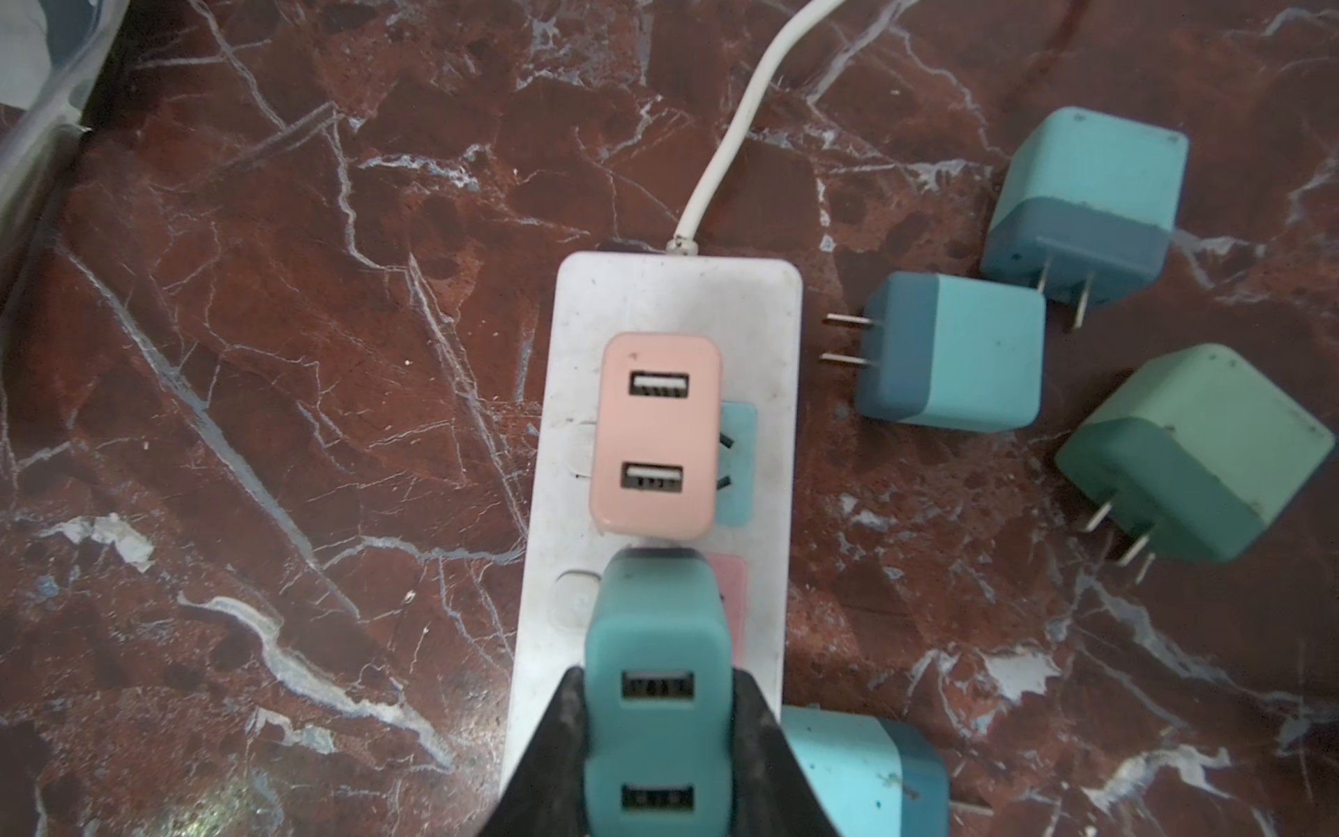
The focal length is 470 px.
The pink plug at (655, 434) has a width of 2.5 centimeters.
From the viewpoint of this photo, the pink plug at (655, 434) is 9.6 centimeters away.
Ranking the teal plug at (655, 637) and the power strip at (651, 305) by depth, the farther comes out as the power strip.
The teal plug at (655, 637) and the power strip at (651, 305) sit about 9.3 centimeters from each other.
